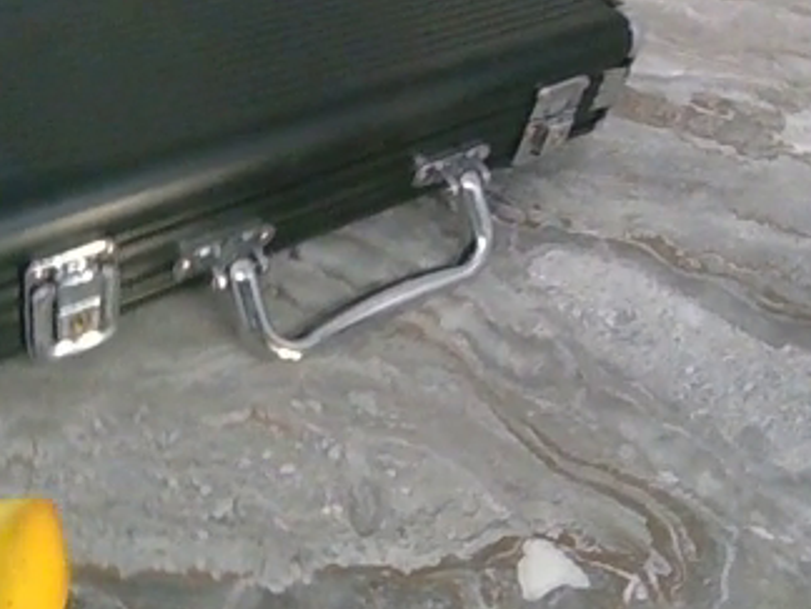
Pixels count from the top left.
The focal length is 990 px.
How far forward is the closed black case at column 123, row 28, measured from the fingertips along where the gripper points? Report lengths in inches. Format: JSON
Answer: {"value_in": 9.4}
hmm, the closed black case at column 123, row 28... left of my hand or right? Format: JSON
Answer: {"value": "left"}
